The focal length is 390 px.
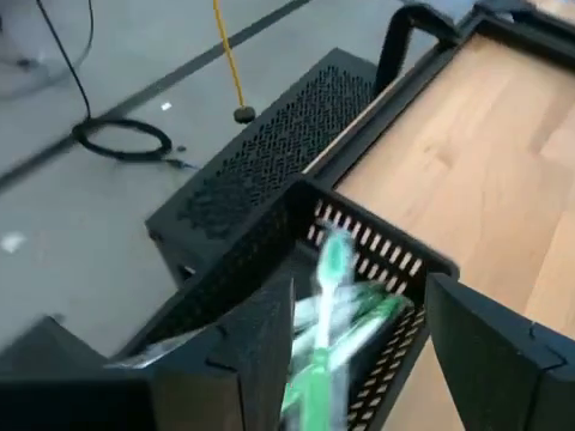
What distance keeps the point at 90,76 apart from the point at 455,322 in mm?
1944

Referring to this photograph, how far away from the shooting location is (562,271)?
259 mm

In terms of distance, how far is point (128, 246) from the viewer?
4.128 ft

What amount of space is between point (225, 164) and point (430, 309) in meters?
0.672

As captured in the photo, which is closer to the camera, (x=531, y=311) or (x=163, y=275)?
(x=531, y=311)

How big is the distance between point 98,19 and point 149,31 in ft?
0.866

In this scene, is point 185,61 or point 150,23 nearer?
point 185,61

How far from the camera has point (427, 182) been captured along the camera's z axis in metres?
0.303

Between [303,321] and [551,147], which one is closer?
[303,321]

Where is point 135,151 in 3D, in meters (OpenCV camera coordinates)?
(-0.547, -0.233, 1.464)

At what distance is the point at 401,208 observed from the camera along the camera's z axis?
11.35 inches

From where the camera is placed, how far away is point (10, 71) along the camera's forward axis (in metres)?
1.721

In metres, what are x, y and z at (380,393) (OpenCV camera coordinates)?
(0.043, 0.081, 0.173)

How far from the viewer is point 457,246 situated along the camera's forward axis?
0.270 meters

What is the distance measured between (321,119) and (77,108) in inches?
47.70

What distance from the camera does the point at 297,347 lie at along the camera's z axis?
0.610 feet

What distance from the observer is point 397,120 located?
34.3cm

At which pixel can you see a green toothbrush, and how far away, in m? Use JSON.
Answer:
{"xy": [326, 313], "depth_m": 0.195}
